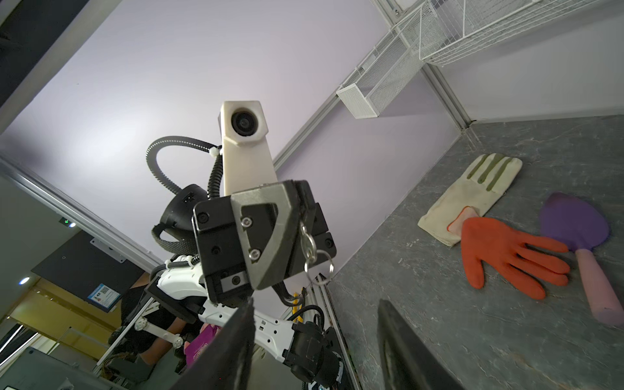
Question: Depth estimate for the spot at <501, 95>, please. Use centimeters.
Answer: The spot at <501, 95> sits about 60.9 cm away.

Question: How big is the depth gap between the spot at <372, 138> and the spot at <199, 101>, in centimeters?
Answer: Around 11.8 cm deeper.

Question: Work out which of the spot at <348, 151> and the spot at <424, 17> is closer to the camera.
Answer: That's the spot at <424, 17>.

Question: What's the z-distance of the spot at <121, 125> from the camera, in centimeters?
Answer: Its depth is about 59.5 cm.

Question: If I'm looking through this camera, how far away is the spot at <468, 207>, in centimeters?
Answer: Estimated at 50.9 cm.

